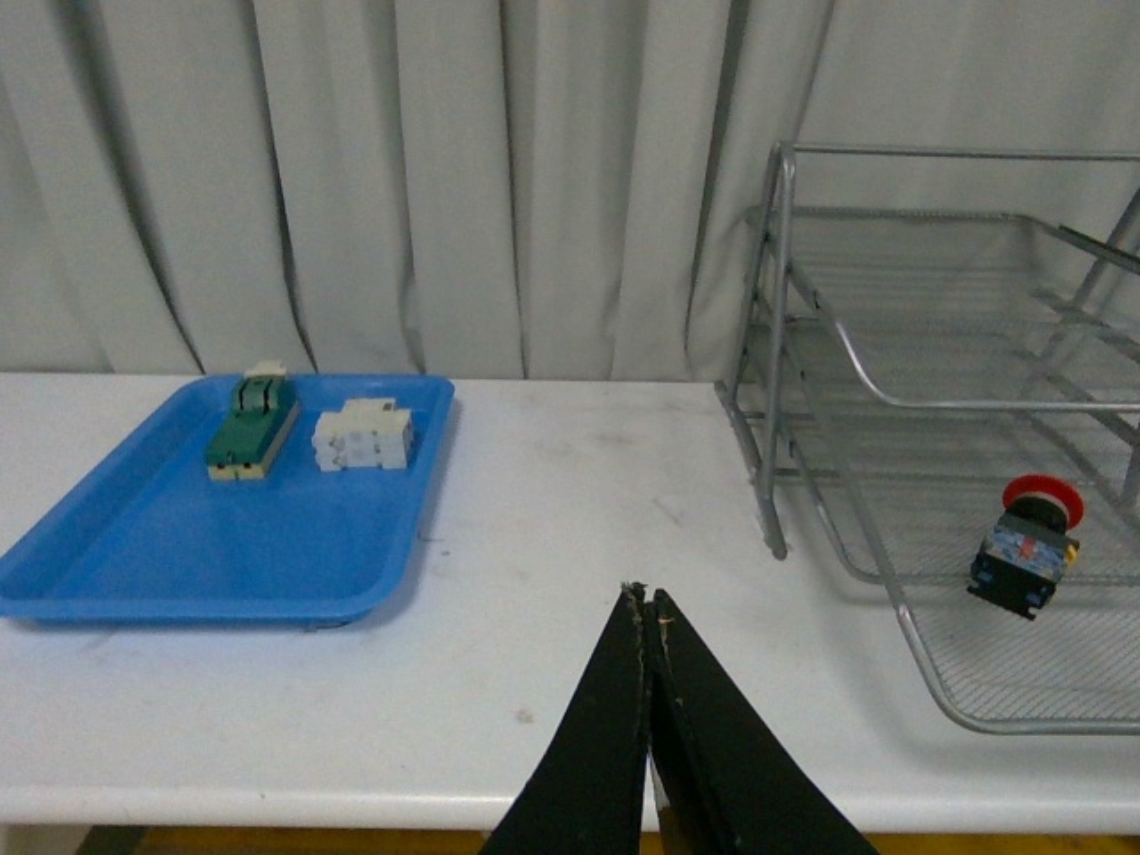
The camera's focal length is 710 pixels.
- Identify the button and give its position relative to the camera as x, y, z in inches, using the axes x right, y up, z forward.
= 8.7, -2.1, 13.4
